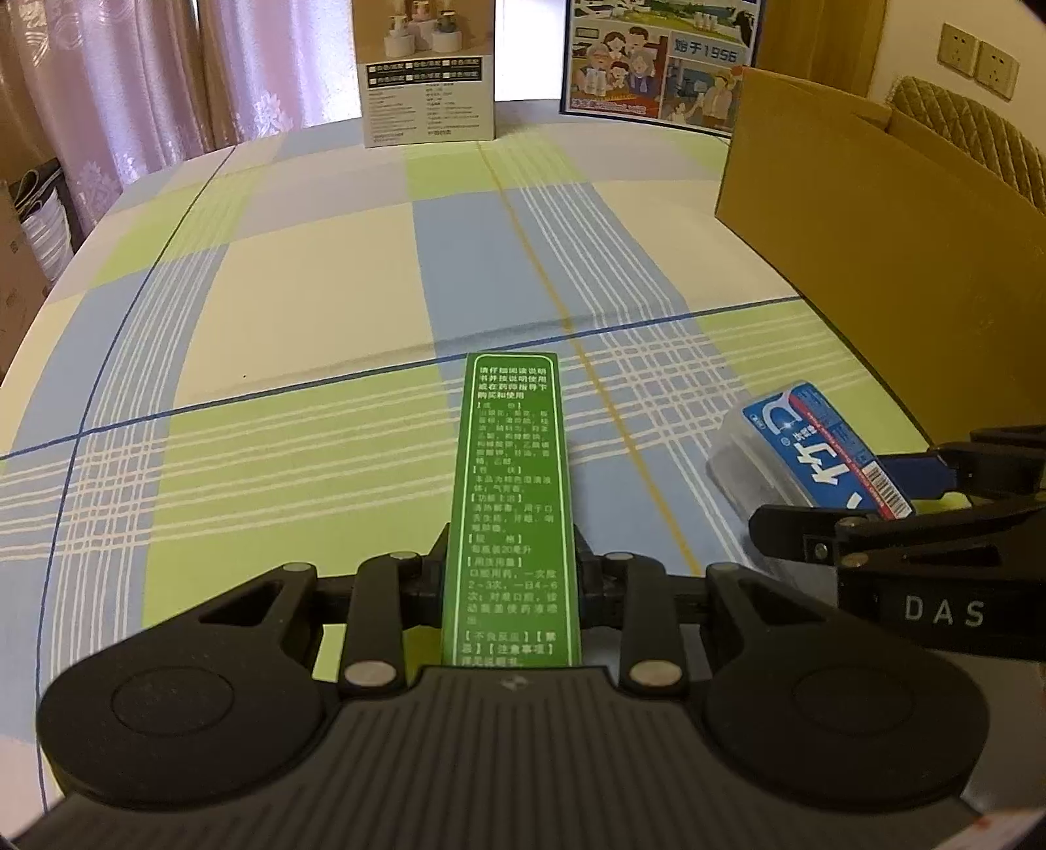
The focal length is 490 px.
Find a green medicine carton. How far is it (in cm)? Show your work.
Pixel: (514, 503)
Opposite edges: (451, 511), (570, 508)
Span in pixels = √((570 - 451)² + (511 - 508)²) = 119 px
Real span ≈ 2.9 cm
Distance from the camera = focal length · real span / span in pixels = 490 · 2.9 / 119 = 11.9 cm
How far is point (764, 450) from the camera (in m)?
0.161
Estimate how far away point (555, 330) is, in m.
0.252
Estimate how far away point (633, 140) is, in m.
0.453
